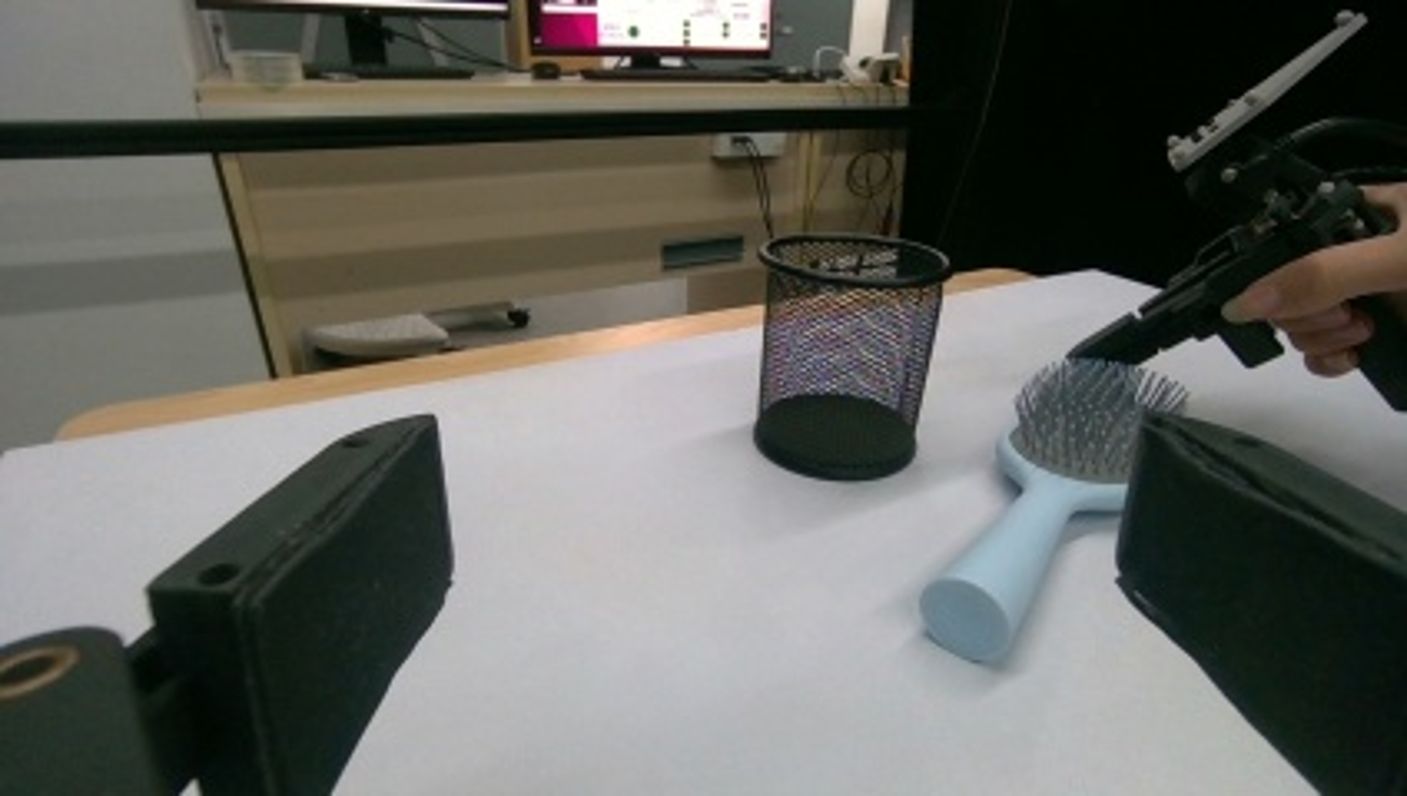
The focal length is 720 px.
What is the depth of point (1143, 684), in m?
0.23
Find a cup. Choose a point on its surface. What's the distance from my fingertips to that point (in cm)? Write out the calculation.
Where the fingertips would meet: pixel (765, 446), depth: about 11.4 cm
Cup: pixel (851, 359), depth: about 31.9 cm
Forward = object depth - fingertip depth = 31.9 - 11.4 = 20.5 cm
Right of the fingertips: about 5.5 cm
Down from the fingertips: about -2.5 cm
Distance = sqrt(forward^2 + right^2 + down^2) = sqrt(20.5^2 + 5.5^2 + (-2.5)^2) = 21.4 cm
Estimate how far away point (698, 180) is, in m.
1.57
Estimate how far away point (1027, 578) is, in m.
0.24
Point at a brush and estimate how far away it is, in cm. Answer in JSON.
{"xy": [1036, 495], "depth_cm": 29.3}
